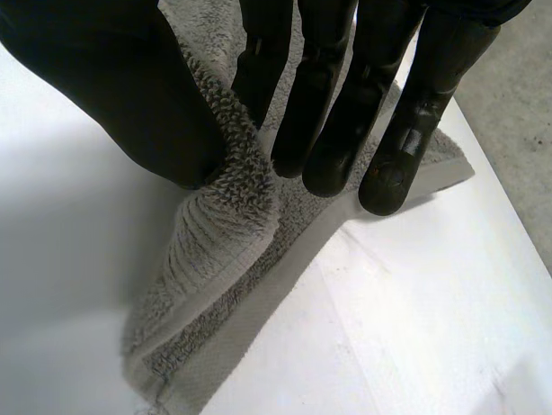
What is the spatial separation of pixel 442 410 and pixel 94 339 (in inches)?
9.10

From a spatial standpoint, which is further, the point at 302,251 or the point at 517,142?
the point at 517,142

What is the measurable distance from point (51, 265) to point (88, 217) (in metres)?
0.023

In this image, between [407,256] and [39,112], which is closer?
[39,112]

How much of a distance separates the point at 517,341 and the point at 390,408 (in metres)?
0.247

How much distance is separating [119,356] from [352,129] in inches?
4.66

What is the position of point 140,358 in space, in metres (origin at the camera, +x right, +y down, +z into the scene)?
(-0.051, 0.057, 0.133)

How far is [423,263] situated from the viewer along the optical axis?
30.7 centimetres

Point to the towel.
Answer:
(224, 236)

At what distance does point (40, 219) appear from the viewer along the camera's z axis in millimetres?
131

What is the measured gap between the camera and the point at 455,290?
0.326 m

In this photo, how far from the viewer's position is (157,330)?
0.135m

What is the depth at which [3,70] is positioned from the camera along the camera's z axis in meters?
0.144

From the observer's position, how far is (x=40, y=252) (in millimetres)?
127

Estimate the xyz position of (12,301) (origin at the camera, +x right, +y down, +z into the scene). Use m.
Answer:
(-0.088, 0.031, 0.116)

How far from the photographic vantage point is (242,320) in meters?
0.167

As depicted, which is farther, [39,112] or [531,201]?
[531,201]

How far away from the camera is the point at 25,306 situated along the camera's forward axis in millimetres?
118
